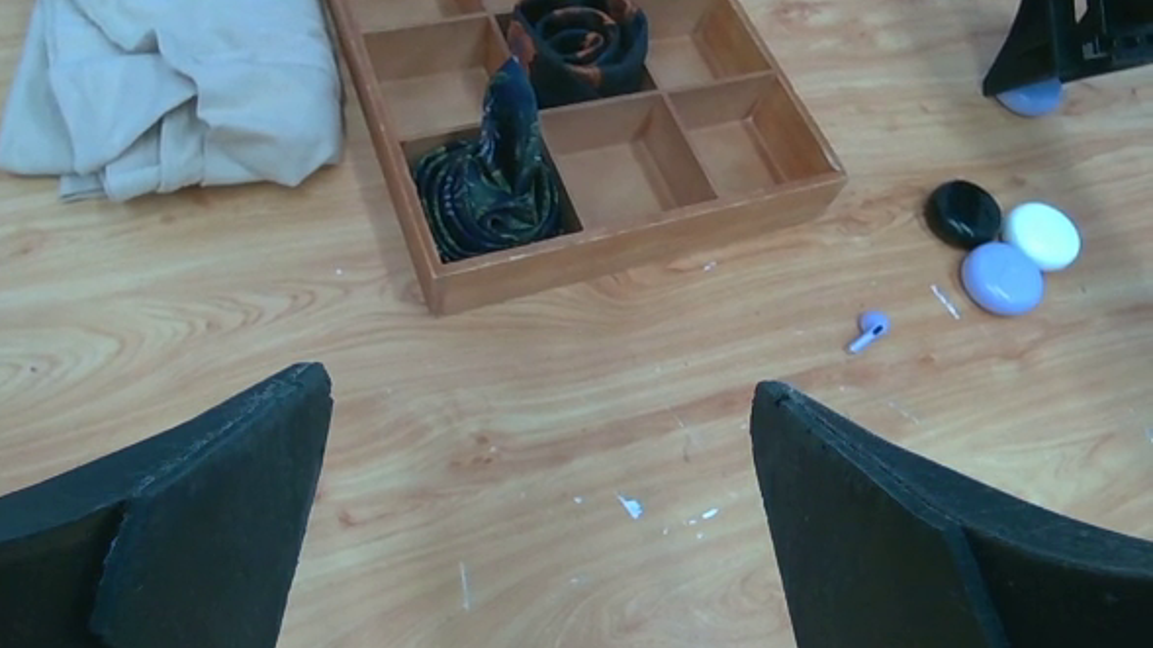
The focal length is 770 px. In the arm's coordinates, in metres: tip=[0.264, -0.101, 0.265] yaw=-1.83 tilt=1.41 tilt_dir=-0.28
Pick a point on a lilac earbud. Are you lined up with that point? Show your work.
Lilac earbud: pixel (872, 325)
Where the gripper would land if lowered straight down: (470, 598)
Offset right in the picture ~ 0.229 m
Offset up in the picture ~ 0.161 m
Picture right, in the arm's axes = (cos(yaw), sin(yaw)) = (cos(-1.83), sin(-1.83)) = (-0.256, -0.967)
Picture up, in the arm's axes = (-sin(yaw), cos(yaw)) = (0.967, -0.256)
Move = offset right * picture right + offset up * picture up = 0.229 * (-0.256, -0.967) + 0.161 * (0.967, -0.256) = (0.097, -0.263) m
New position = tip + move = (0.264, -0.101) + (0.097, -0.263) = (0.361, -0.364) m
Distance to move = sqrt(0.097**2 + (-0.263)**2) = 0.280 m
Lined up (within 0.02 m)? 0.280 >= 0.02, so no
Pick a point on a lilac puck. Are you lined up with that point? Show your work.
Lilac puck: pixel (1003, 278)
Where the gripper would land if lowered straight down: (470, 598)
Offset right in the picture ~ 0.319 m
Offset up in the picture ~ 0.196 m
Picture right, in the arm's axes = (cos(yaw), sin(yaw)) = (cos(-1.83), sin(-1.83)) = (-0.256, -0.967)
Picture up, in the arm's axes = (-sin(yaw), cos(yaw)) = (0.967, -0.256)
Move = offset right * picture right + offset up * picture up = 0.319 * (-0.256, -0.967) + 0.196 * (0.967, -0.256) = (0.108, -0.359) m
New position = tip + move = (0.264, -0.101) + (0.108, -0.359) = (0.372, -0.460) m
Distance to move = sqrt(0.108**2 + (-0.359)**2) = 0.375 m
Lined up (within 0.02 m)? 0.375 >= 0.02, so no
